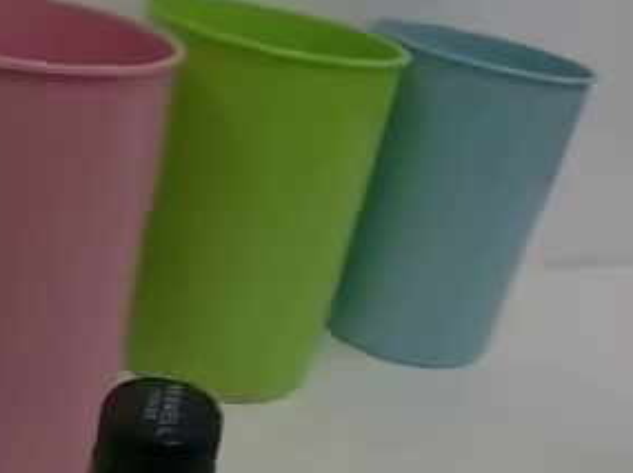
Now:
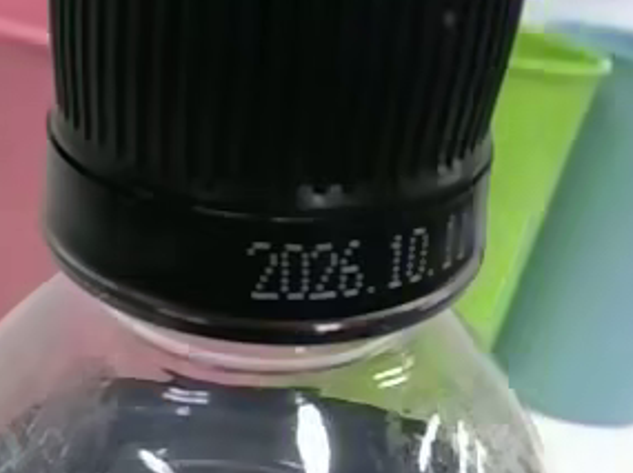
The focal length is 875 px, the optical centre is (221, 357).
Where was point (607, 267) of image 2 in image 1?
[427, 228]
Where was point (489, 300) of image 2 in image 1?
[323, 258]
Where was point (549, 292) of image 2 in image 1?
[382, 251]
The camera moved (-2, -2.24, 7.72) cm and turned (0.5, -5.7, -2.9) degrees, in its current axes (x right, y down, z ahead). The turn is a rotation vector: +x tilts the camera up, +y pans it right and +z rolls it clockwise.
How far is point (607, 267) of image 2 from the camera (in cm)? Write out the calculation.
Same point in image 1: (427, 228)
Lens distortion: small
Without the rotation = (427, 228) rotated by (-0.5, 5.7, 2.9) degrees = (527, 245)
Shift in x = 527 - 607 = -80 px
Pixels from centre = 527 - 221 = 306 px
Depth = (focal length * move right - pixels from centre * move ahead) / shift = (875 * (-2) - 306 * 7.72) / (-80) = (-1750 - 2362.32) / (-80) = -4112.32 / (-80) = 51.4 cm
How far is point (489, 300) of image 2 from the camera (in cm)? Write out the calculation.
Same point in image 1: (323, 258)
Lens distortion: small
Without the rotation = (323, 258) rotated by (-0.5, 5.7, 2.9) degrees = (417, 272)
Shift in x = 417 - 489 = -72 px
Pixels from centre = 417 - 221 = 196 px
Depth = (focal length * move right - pixels from centre * move ahead) / shift = (875 * (-2) - 196 * 7.72) / (-72) = (-1750 - 1513.12) / (-72) = -3263.12 / (-72) = 45.3 cm
